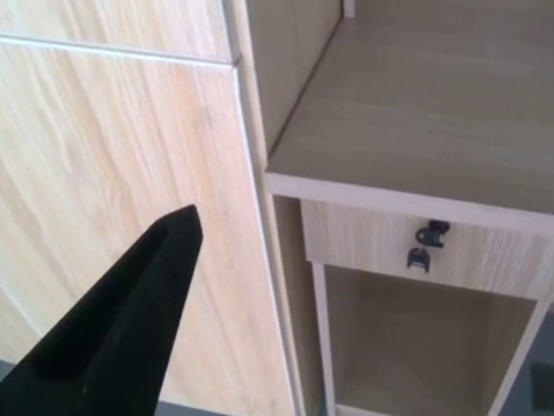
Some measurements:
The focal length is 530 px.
- farther item, the surface at x=307, y=353 vs the surface at x=553, y=74: The surface at x=307, y=353.
- lens-to-surface at x=15, y=167 distance: 23.2 inches.
- nearer item, the small locked drawer located at x=430, y=247 vs the surface at x=398, y=411: The small locked drawer located at x=430, y=247.
